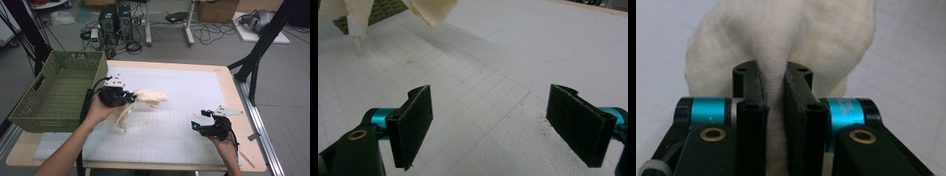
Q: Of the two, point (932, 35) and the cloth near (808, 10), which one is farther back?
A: point (932, 35)
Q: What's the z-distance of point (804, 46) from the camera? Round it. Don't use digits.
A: thirteen centimetres
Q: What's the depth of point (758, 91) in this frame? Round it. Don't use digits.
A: nine centimetres
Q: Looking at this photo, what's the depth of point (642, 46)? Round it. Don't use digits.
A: twenty-eight centimetres
